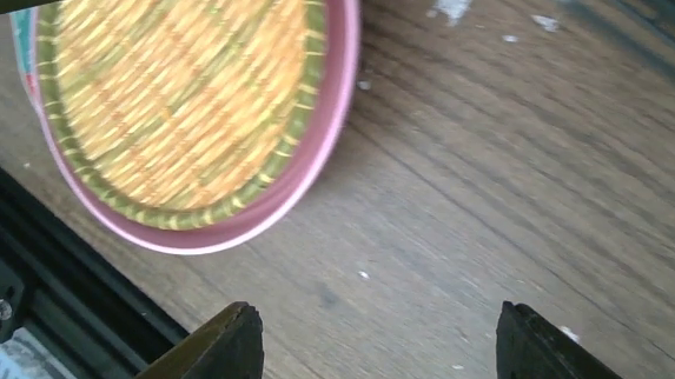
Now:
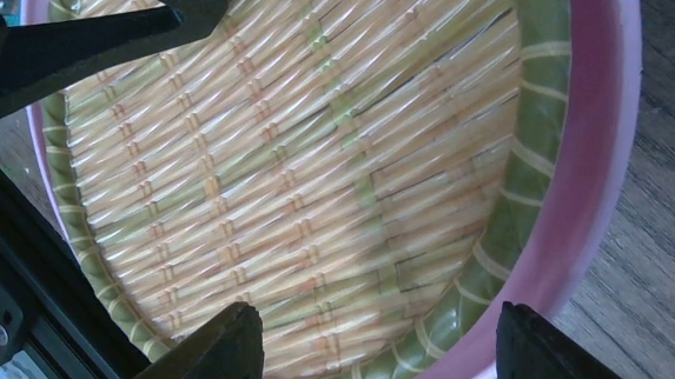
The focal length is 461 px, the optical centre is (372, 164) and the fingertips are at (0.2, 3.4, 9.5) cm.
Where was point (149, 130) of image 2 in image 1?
[119, 91]
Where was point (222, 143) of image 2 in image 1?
[166, 89]
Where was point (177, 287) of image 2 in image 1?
[154, 178]
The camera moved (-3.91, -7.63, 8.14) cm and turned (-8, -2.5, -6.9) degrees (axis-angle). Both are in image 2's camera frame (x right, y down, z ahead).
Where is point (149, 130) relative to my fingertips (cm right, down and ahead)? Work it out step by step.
In image 1: (119, 91)
Lens distortion: small
With the camera's turn undone = (119, 91) rotated by (8, 2.5, 6.9) degrees = (150, -4)
Shift in y = -4 - 130 = -134 px
Pixels from centre = -4 - 164 = -168 px
Depth = (focal length * move down - pixels from centre * move ahead) / shift = (461 * (-7.63) - (-168) * 8.14) / (-134) = (-3517.43 - (-1367.52)) / (-134) = -2149.91 / (-134) = 16.0 cm
Right of the camera = (x - centre x) * depth / focal length = (149 - 372) * 16.0 / 461 = -7.7 cm
Down from the camera = (y - centre y) * depth / focal length = (130 - 164) * 16.0 / 461 = -1.2 cm
From the fingertips = (right, down, depth) - fingertips = (-7.7, -1.2, 16.0) - (0.2, 3.4, 9.5) = (-7.9, -4.6, 6.5) cm
Between the fingers? no
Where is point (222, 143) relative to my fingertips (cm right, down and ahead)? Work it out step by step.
In image 1: (166, 89)
Lens distortion: small
With the camera's turn undone = (166, 89) rotated by (8, 2.5, 6.9) degrees = (197, -1)
Shift in y = -1 - 143 = -144 px
Pixels from centre = -1 - 164 = -165 px
Depth = (focal length * move down - pixels from centre * move ahead) / shift = (461 * (-7.63) - (-165) * 8.14) / (-144) = (-3517.43 - (-1343.1)) / (-144) = -2174.33 / (-144) = 15.1 cm
Right of the camera = (x - centre x) * depth / focal length = (222 - 372) * 15.1 / 461 = -4.9 cm
Down from the camera = (y - centre y) * depth / focal length = (143 - 164) * 15.1 / 461 = -0.7 cm
From the fingertips = (right, down, depth) - fingertips = (-4.9, -0.7, 15.1) - (0.2, 3.4, 9.5) = (-5.1, -4.1, 5.6) cm
Between the fingers? no
